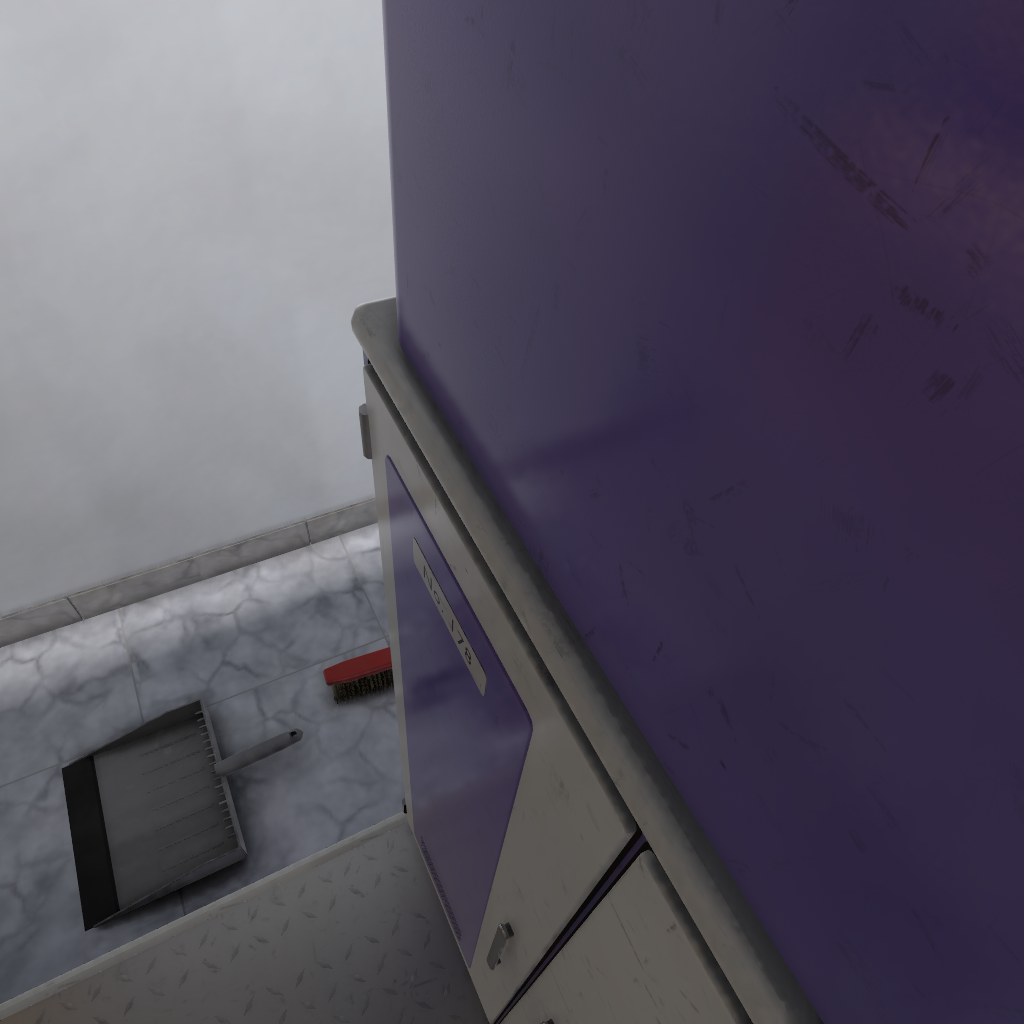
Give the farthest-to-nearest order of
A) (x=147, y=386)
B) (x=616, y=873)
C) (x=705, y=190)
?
(x=147, y=386), (x=616, y=873), (x=705, y=190)

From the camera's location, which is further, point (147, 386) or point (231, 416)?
point (231, 416)

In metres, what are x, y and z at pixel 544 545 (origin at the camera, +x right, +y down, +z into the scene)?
(0.010, 0.011, 0.237)

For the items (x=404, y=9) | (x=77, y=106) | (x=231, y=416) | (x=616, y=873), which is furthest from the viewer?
(x=231, y=416)

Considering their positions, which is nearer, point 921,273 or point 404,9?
point 921,273

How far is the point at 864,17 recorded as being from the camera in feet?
0.29

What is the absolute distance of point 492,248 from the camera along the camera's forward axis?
0.20m

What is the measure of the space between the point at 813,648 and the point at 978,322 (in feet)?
0.22

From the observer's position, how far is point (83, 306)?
88.3cm

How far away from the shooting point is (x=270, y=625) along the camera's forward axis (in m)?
1.29

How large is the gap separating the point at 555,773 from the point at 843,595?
170 millimetres

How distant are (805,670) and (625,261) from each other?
87 millimetres

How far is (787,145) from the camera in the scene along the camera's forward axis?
10.5 centimetres

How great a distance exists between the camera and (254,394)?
1094 mm

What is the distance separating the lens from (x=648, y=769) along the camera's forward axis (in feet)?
0.68

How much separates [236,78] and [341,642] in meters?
0.85

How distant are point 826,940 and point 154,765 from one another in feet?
3.87

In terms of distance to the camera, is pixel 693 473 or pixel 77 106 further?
pixel 77 106

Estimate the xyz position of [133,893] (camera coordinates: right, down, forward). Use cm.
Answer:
(-52.2, 52.6, 101.3)

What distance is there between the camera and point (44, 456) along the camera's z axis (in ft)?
3.30

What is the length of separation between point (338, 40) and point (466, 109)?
75.7 centimetres

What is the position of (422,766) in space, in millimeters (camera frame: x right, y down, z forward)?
(-72, 205, 591)

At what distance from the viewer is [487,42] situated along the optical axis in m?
0.17
